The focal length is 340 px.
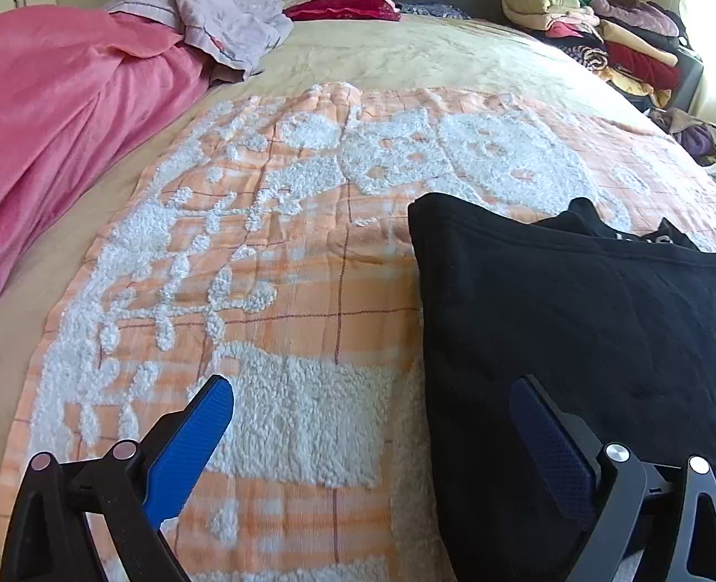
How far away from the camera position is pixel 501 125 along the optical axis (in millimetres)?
373

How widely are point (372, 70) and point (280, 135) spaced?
0.326 m

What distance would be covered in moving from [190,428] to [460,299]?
0.142 metres

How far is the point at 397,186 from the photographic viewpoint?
28.0 cm

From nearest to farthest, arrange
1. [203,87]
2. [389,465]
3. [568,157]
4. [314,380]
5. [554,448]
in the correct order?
1. [554,448]
2. [389,465]
3. [314,380]
4. [568,157]
5. [203,87]

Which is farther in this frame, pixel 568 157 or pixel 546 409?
pixel 568 157

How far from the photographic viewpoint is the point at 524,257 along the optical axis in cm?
19.3

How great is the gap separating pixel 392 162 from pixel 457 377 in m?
0.220

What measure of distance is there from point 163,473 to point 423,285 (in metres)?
0.157

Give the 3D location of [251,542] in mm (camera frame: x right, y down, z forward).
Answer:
(-50, 116, 121)

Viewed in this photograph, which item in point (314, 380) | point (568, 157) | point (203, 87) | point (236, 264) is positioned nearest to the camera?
point (314, 380)

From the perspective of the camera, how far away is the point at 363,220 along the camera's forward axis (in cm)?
24.6

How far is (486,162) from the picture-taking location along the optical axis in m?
0.312

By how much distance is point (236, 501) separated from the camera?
0.134 metres

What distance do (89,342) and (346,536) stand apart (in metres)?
0.201

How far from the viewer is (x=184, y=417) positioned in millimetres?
83

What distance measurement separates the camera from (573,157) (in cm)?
33.9

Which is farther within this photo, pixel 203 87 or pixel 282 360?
pixel 203 87

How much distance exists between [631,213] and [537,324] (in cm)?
25.4

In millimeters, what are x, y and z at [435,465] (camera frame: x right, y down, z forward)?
(33, 75, 132)

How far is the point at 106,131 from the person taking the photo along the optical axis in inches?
12.47

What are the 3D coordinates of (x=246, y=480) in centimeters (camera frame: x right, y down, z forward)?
(-5.4, 9.1, 14.1)
